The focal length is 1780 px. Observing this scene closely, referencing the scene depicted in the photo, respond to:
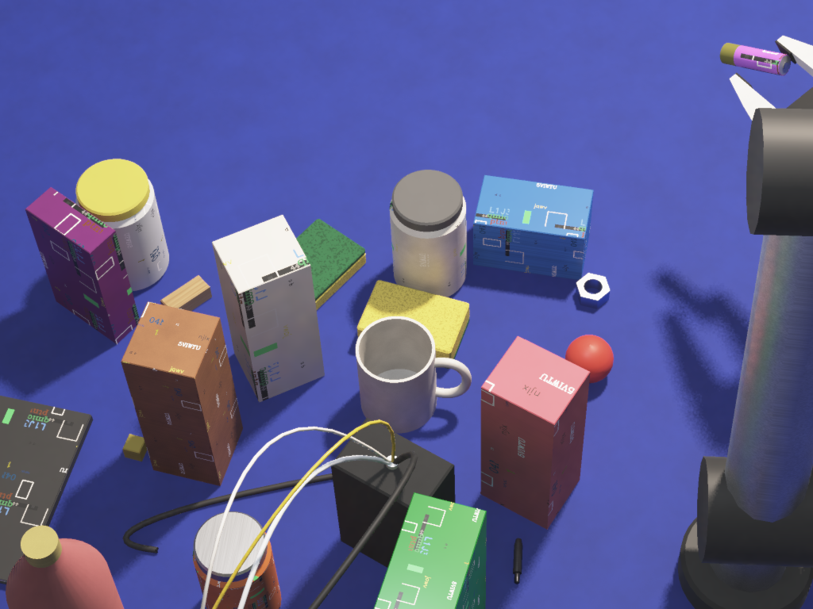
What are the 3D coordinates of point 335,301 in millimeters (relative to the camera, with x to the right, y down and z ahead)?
(-77, -3, 1933)

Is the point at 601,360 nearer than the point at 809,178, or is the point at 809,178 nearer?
the point at 809,178

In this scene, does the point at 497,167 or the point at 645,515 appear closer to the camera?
the point at 645,515

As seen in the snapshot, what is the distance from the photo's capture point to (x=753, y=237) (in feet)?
6.446

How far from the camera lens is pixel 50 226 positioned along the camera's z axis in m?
1.796

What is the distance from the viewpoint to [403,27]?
85.18 inches

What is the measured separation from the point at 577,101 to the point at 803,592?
2.212ft

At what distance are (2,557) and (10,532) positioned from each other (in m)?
0.028

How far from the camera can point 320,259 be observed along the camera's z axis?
1936mm

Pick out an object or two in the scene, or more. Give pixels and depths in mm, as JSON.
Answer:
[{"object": "battery", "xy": [755, 59], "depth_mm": 1740}, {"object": "box", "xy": [532, 227], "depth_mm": 1887}]

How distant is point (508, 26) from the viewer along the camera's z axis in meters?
2.159

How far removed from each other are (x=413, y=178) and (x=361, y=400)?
9.33 inches

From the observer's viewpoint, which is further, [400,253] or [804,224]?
[400,253]

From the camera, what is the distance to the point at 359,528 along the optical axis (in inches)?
67.44

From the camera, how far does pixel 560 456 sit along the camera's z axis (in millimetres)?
1674

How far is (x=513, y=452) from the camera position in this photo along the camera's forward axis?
5.525ft

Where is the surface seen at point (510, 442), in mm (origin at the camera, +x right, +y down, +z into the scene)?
(98, 129, 1671)

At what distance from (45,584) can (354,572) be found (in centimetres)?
38.9
